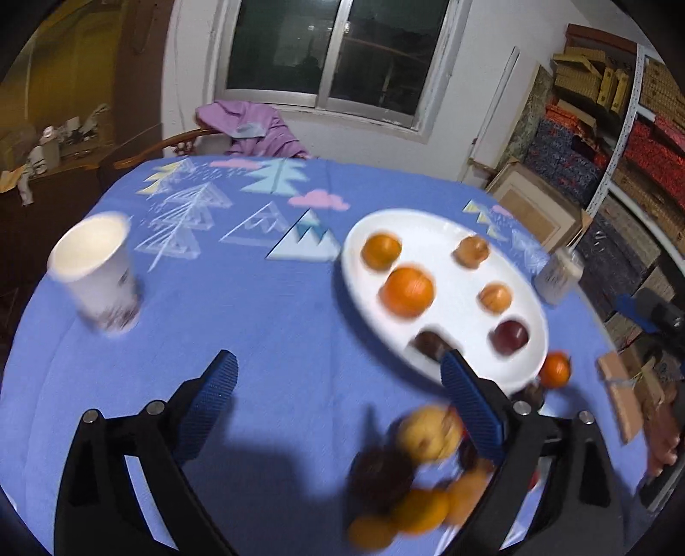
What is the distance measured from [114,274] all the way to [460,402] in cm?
21.5

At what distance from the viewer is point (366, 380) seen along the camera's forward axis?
0.194 meters

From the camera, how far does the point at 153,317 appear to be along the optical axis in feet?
0.611

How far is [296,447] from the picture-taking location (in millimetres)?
147

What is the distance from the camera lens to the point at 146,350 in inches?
6.47

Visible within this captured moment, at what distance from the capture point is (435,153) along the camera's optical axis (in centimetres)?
126.3

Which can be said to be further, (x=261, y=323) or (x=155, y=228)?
(x=155, y=228)

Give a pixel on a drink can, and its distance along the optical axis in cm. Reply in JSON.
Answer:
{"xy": [557, 274], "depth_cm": 30.0}

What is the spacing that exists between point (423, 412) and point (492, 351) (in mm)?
131

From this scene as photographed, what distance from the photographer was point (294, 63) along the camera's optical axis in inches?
37.56

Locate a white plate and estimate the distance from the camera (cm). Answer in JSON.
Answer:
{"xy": [433, 223], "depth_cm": 34.0}

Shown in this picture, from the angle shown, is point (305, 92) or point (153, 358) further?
point (305, 92)

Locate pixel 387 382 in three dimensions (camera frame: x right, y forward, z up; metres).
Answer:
(0.039, 0.196, -0.080)

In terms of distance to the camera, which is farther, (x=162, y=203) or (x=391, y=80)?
(x=391, y=80)

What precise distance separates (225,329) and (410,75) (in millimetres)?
1480

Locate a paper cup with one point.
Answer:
[96,274]

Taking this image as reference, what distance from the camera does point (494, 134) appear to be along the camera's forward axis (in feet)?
3.739

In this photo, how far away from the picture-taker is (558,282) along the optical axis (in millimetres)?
300

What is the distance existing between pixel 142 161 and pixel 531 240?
45.00 inches

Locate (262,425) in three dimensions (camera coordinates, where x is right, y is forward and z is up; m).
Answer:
(-0.051, 0.153, -0.097)
